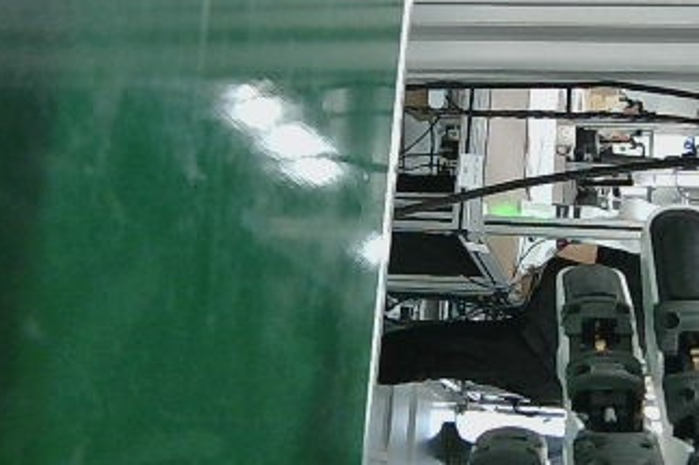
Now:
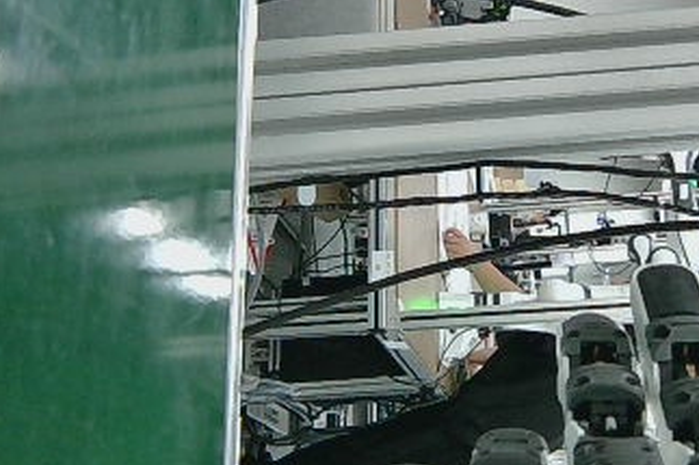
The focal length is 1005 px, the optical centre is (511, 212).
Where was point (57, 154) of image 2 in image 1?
[268, 48]
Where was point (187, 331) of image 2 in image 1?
[345, 213]
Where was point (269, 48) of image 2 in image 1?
out of view
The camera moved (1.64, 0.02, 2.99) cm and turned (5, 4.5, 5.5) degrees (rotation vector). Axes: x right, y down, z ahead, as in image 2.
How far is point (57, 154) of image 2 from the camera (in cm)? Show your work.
Same point in image 1: (268, 48)
Lens distortion: small
Without the rotation = (268, 48) rotated by (-5, -4.5, -5.5) degrees = (175, 162)
Parallax in x = 175 - 57 = 118 px
Pixels from centre = 175 - 511 = -336 px
Depth = (focal length * move right - pixels from centre * move ahead) / parallax = (1005 * 1.64 - (-336) * 2.99) / 118 = (1648.2 - (-1004.64)) / 118 = 2652.84 / 118 = 22.5 cm
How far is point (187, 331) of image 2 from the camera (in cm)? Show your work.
Same point in image 1: (345, 213)
Lens distortion: small
Without the rotation = (345, 213) rotated by (-5, -4.5, -5.5) degrees = (267, 322)
Parallax in x = 267 - 187 = 80 px
Pixels from centre = 267 - 511 = -244 px
Depth = (focal length * move right - pixels from centre * move ahead) / parallax = (1005 * 1.64 - (-244) * 2.99) / 80 = (1648.2 - (-729.56)) / 80 = 2377.76 / 80 = 29.7 cm
